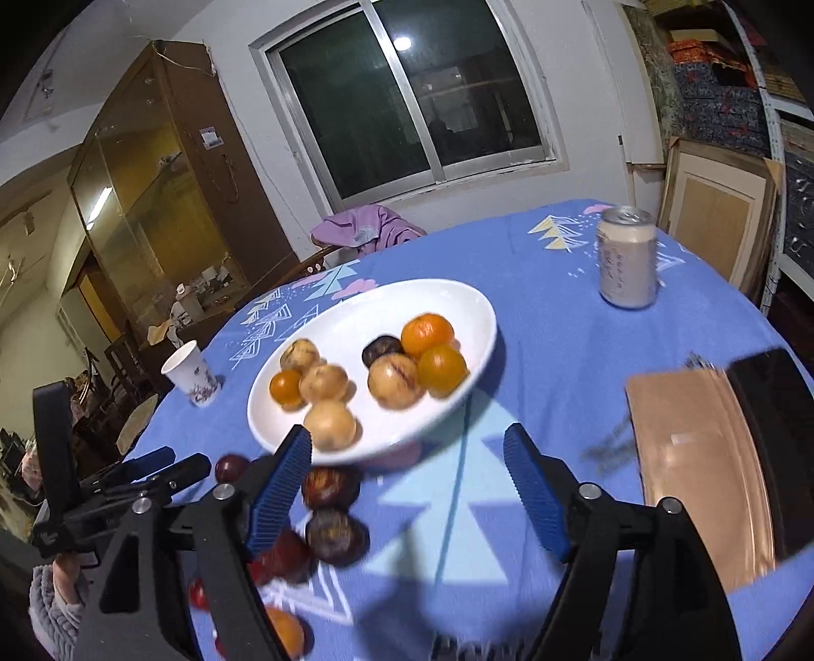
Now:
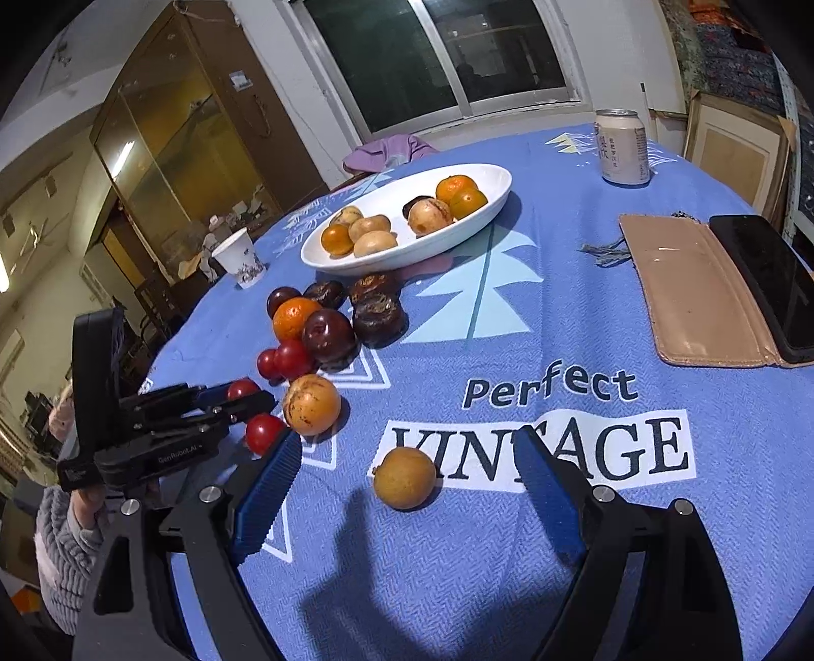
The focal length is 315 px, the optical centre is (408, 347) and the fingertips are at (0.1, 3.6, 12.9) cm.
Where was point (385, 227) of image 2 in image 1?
[342, 385]
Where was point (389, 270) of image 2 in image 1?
[344, 466]
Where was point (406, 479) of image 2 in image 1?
out of view
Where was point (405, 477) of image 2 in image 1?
out of view
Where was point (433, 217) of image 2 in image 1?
[397, 389]
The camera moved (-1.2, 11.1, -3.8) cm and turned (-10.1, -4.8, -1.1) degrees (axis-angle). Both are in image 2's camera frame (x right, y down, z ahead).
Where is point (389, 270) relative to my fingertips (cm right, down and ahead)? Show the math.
In image 1: (344, 466)
Lens distortion: small
With the camera's turn undone = (344, 466) rotated by (10.1, 4.8, 1.1) degrees = (372, 404)
Parallax in y = 404 - 270 = 134 px
Pixels from centre = 404 - 347 = 57 px
Depth = (focal length × move down - pixels from centre × move ahead) / parallax = (315 × 11.1 - 57 × (-3.8)) / 134 = (3496.5 - (-216.6)) / 134 = 3713.1 / 134 = 27.7 cm
Right of the camera ≈ -1.8 cm
Down from the camera ≈ -6.9 cm
From the fingertips = (right, down, depth) - fingertips = (-1.8, -6.9, 27.7) - (0.1, 3.6, 12.9) = (-1.9, -10.5, 14.8) cm
Would closing now pinch that exact spot? no
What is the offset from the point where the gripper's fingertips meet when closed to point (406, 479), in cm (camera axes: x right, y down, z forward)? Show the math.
In image 1: out of view, so can't triangulate
Depth by eye ≈ 12.3 cm
Right of the camera ≈ -0.1 cm
Down from the camera ≈ 5.5 cm
From the fingertips = (right, down, depth) - fingertips = (-0.1, 5.5, 12.3) - (0.1, 3.6, 12.9) = (-0.2, 1.9, -0.6) cm
Would closing now pinch that exact spot? maybe
